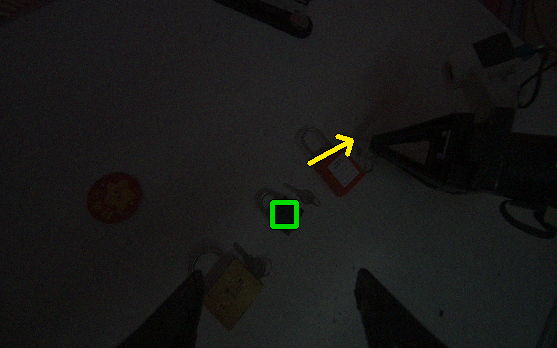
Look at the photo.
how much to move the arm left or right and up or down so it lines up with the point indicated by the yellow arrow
10 cm right; 0 cm up

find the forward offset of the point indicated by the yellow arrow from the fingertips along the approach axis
19 cm

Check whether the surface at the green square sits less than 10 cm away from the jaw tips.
Nope

